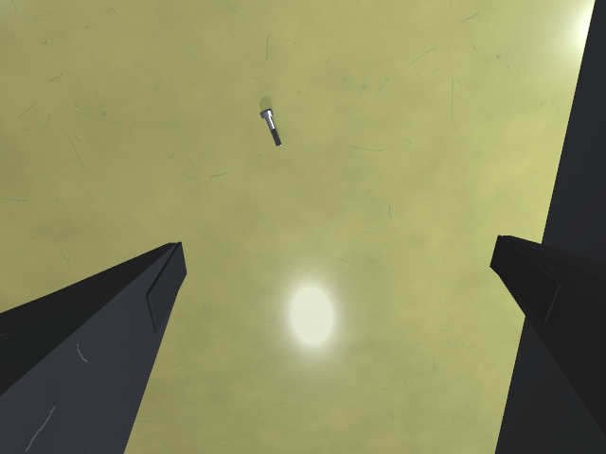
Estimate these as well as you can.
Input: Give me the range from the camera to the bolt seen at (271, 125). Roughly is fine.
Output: About 21 centimetres
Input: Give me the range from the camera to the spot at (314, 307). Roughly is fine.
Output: About 29 centimetres
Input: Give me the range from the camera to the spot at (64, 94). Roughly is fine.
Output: About 20 centimetres
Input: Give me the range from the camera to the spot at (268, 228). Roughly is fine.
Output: About 25 centimetres
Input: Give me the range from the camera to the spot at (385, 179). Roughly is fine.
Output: About 24 centimetres
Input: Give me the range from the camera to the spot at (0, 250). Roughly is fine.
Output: About 25 centimetres
